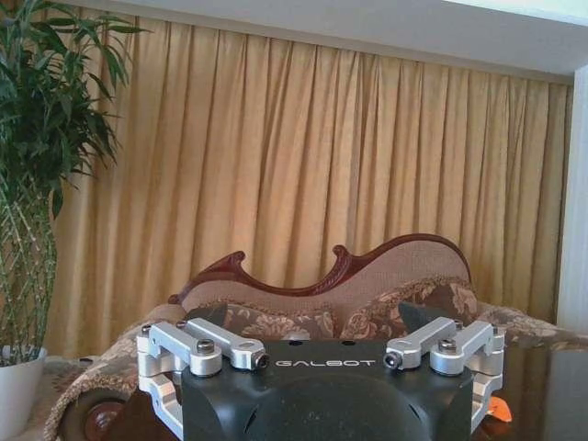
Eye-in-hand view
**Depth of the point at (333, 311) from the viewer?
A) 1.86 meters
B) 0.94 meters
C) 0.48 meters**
A)

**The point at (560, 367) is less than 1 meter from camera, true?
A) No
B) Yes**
B)

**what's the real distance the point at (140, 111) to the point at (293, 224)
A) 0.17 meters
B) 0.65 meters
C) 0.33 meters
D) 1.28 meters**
D)

